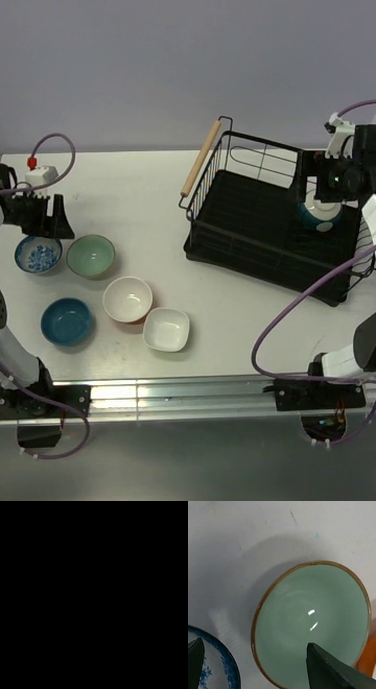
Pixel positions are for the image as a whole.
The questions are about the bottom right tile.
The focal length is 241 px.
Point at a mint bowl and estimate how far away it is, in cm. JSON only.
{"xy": [311, 624], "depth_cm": 25.9}
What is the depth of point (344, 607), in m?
0.234
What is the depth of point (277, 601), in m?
0.237
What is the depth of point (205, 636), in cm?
19.3
